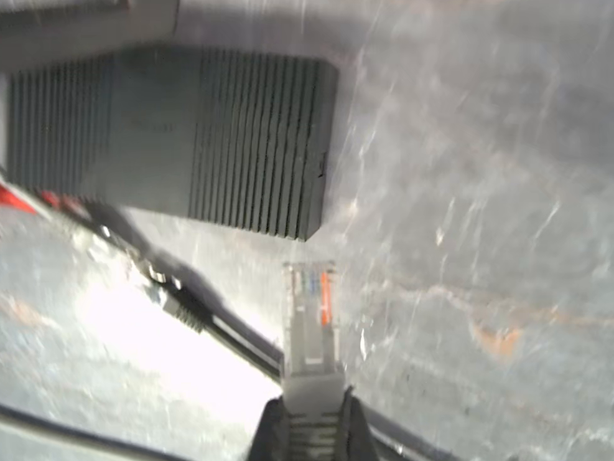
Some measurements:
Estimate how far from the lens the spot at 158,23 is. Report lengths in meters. 0.128
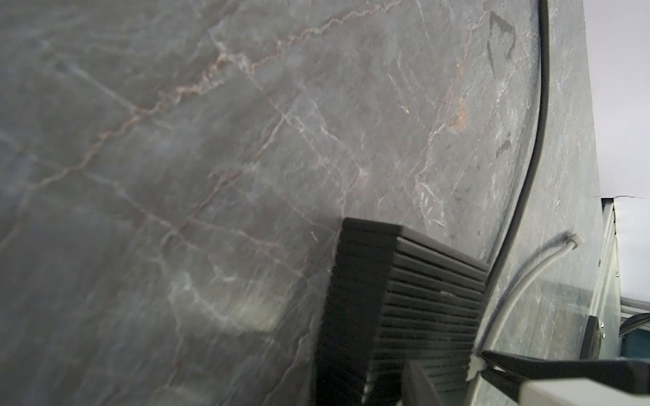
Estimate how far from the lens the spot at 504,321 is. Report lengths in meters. 0.193
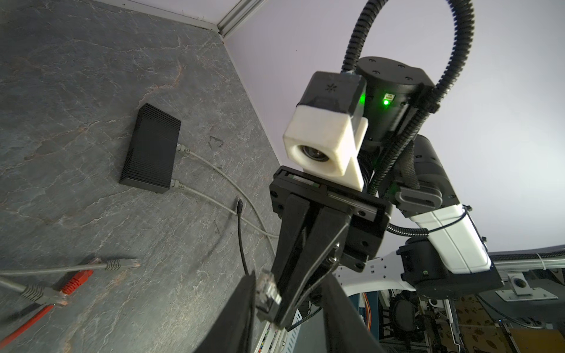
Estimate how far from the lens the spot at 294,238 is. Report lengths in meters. 0.144
